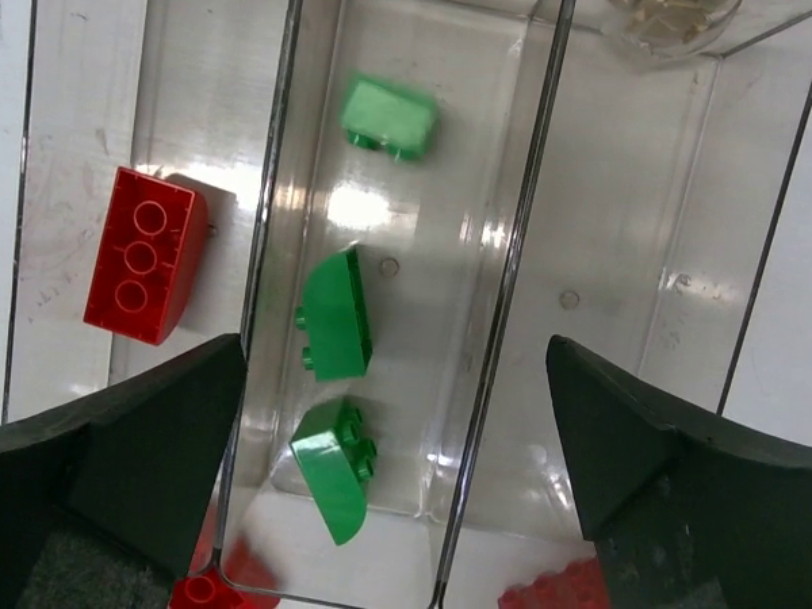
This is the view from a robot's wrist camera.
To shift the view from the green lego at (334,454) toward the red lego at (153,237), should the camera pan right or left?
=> left
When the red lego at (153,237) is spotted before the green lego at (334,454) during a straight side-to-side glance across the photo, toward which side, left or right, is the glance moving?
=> right
